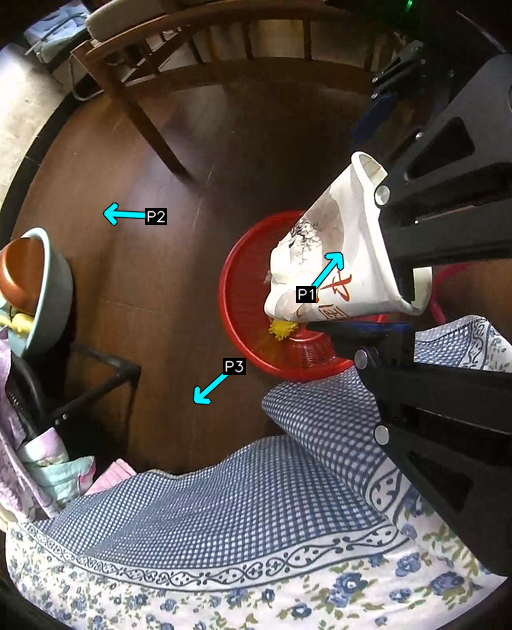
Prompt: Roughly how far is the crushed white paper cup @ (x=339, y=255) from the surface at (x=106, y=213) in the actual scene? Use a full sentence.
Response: Going straight from the crushed white paper cup @ (x=339, y=255) to the surface at (x=106, y=213) covers 71cm.

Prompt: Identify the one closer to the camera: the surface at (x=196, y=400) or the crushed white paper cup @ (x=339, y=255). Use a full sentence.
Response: In this photo, of the surface at (x=196, y=400) and the crushed white paper cup @ (x=339, y=255), the one closer to the camera is the crushed white paper cup @ (x=339, y=255).

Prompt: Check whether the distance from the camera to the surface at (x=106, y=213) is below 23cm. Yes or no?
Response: No.

